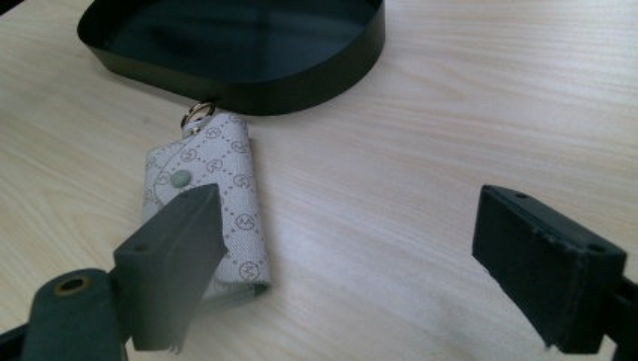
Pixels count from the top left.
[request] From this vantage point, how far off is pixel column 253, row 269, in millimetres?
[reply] That's 139 mm.
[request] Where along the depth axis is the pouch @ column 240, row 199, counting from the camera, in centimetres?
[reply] The depth is 15.9 cm.
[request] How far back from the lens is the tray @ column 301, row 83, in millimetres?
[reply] I'd estimate 199 mm.
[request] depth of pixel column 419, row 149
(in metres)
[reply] The camera is 0.181 m from pixel column 419, row 149.
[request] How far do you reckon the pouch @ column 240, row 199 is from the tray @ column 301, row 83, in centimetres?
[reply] 8.4 cm or so.
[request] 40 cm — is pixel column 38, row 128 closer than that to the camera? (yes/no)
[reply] yes
